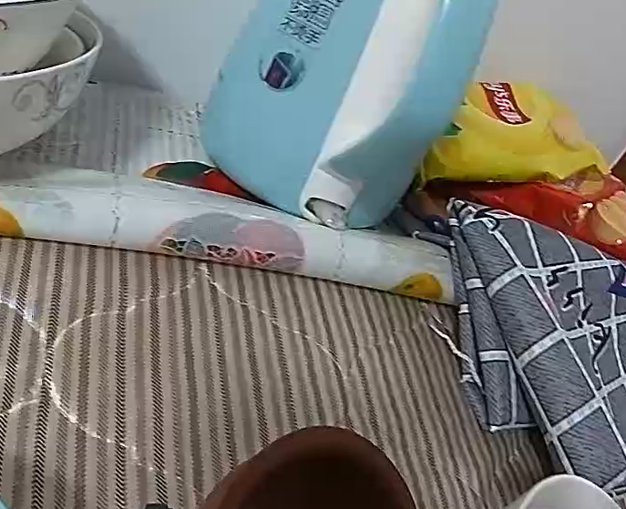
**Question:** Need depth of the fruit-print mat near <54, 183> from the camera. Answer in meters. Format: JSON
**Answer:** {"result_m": 0.264}

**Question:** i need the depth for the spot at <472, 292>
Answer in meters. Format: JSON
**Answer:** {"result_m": 0.329}

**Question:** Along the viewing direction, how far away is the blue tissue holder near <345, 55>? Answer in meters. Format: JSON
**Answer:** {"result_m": 0.294}

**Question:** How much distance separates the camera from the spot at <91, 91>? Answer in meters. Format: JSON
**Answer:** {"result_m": 0.383}

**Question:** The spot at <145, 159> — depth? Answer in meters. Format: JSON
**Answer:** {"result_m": 0.345}

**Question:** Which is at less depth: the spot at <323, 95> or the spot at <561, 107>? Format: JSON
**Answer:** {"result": "spot at <323, 95>"}

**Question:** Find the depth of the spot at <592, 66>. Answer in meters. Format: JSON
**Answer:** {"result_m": 0.516}

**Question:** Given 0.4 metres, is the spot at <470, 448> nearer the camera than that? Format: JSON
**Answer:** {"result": true}

